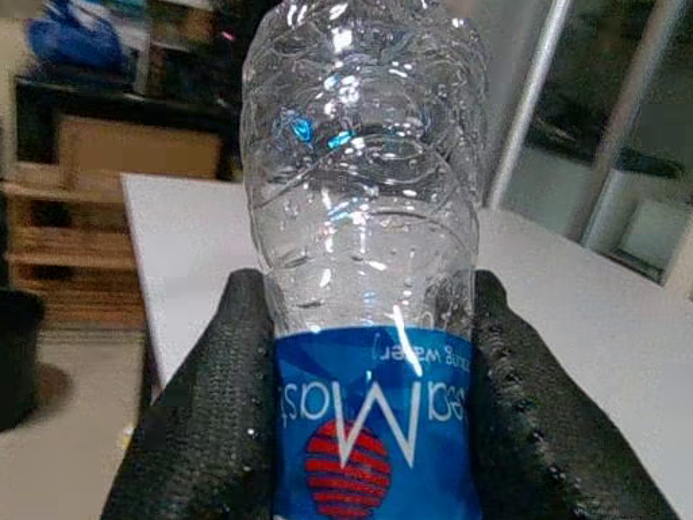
Work out how far the point at (284,512) is from the camera's viewpoint.
1: 111 millimetres
2: 39 millimetres
3: 66 millimetres

3

How far back from the lens is the point at (237,301)?
1: 81 millimetres
2: 54 millimetres
3: 121 millimetres

1

Estimate, in the real 3D scene, the distance from the point at (284,512) to the point at (347,6).
1: 72 millimetres
2: 118 millimetres
3: 314 millimetres
4: 192 millimetres

1

The point at (486,280) vs the point at (496,428), which is nearer the lens?
1: the point at (486,280)
2: the point at (496,428)

2

What's the camera's distance to the point at (347,6)?
1: 84 millimetres
2: 171 millimetres
3: 351 millimetres

1

How far is the point at (457,257) from me, looking through this camera?
1: 79 millimetres
2: 8 millimetres
3: 36 millimetres
4: 16 millimetres

1

